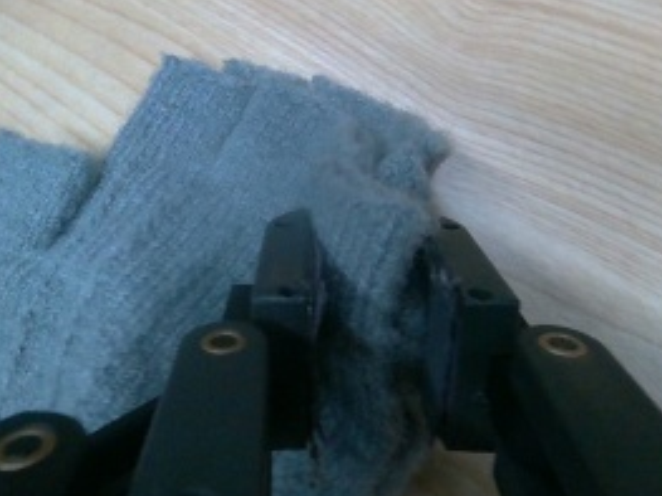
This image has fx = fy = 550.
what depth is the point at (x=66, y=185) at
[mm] 117
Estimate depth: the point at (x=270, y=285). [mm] 75
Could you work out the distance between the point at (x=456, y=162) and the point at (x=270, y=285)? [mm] 66
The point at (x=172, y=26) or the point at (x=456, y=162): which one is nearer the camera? point at (x=456, y=162)
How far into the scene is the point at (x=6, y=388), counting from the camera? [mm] 103
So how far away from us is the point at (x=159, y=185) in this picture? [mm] 113
